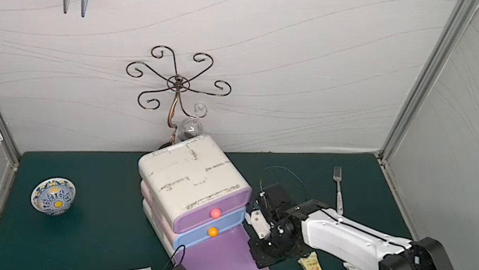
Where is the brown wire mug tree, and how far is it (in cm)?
(181, 87), 94.3 cm
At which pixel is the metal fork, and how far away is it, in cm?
(338, 173), 119.7 cm
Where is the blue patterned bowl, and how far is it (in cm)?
(52, 196), 110.3 cm
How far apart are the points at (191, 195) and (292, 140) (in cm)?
51.5
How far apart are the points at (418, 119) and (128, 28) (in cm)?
84.6
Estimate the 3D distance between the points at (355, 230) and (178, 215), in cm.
34.9
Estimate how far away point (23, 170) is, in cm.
122.3
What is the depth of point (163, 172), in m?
0.886
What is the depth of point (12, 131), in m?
1.172
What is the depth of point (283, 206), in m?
0.773
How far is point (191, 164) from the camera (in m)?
0.901
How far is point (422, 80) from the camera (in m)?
1.045
